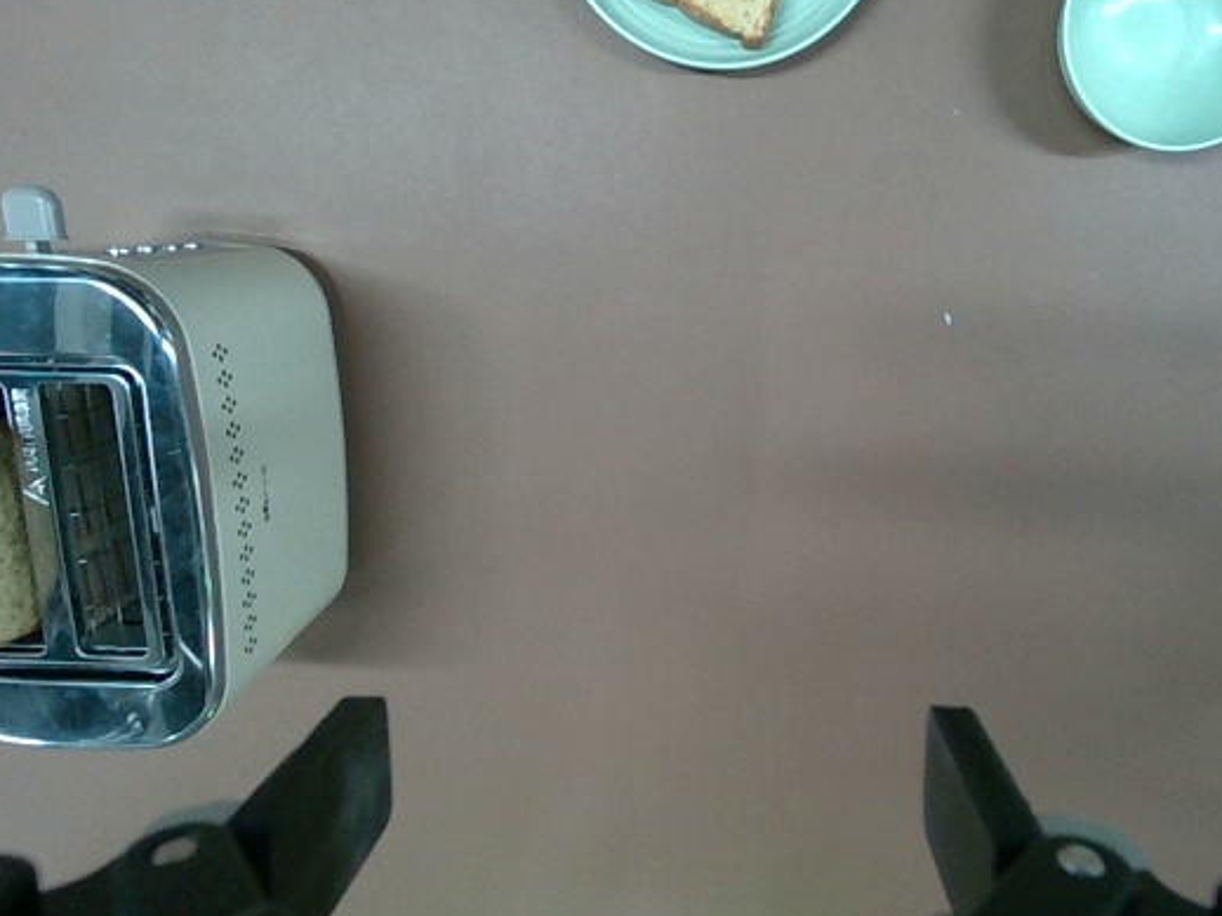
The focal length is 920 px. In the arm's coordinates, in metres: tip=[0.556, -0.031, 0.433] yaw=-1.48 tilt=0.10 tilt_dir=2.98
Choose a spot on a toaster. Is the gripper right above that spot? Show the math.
Toaster: at (158, 498)
Spot straight below the gripper: (716, 384)
Offset right in the picture: about -0.262 m
Offset up in the picture: about -0.023 m
Picture right, in the arm's axes = (cos(yaw), sin(yaw)) = (cos(-1.48), sin(-1.48)) = (0.091, -0.996)
Picture up, in the arm's axes = (-sin(yaw), cos(yaw)) = (0.996, 0.091)
Move = offset right * picture right + offset up * picture up = -0.262 * (0.091, -0.996) + (-0.023) * (0.996, 0.091) = (-0.047, 0.259) m
Goal = tip + move = (0.556, -0.031) + (-0.047, 0.259) = (0.509, 0.228) m
Distance to move = sqrt((-0.047)^2 + 0.259^2) = 0.263 m
Lined up (within 0.02 m)? 0.263 >= 0.02, so no
